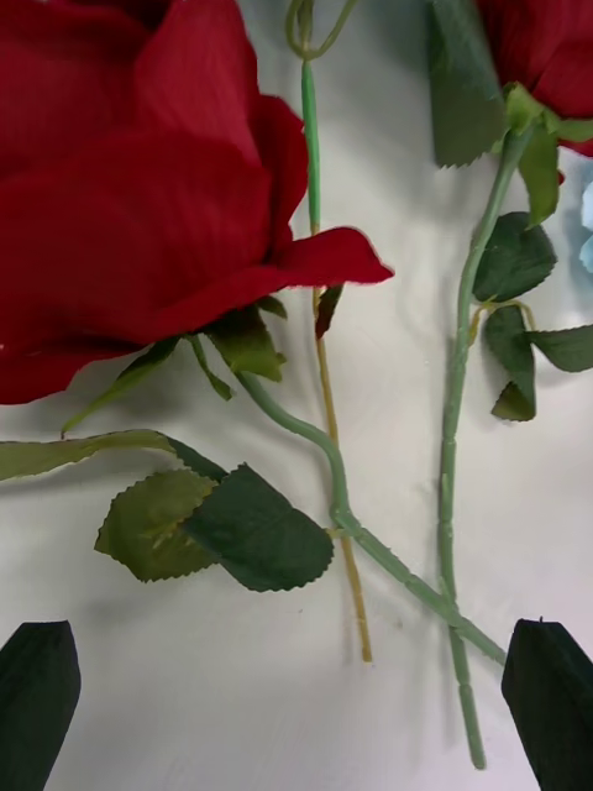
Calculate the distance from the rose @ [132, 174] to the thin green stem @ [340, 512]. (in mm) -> Roughly 130 mm.
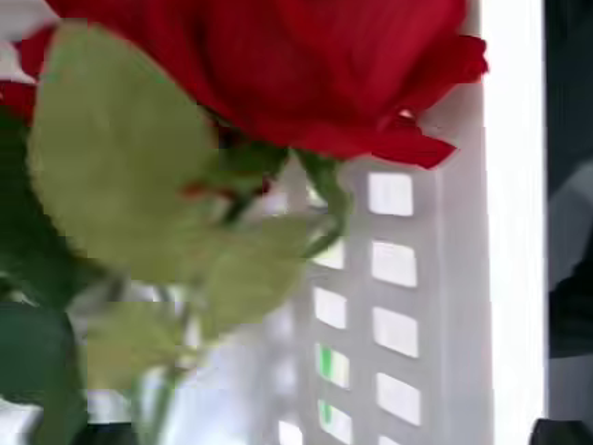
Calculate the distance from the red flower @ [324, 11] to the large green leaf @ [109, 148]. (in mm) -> Roughly 57 mm.
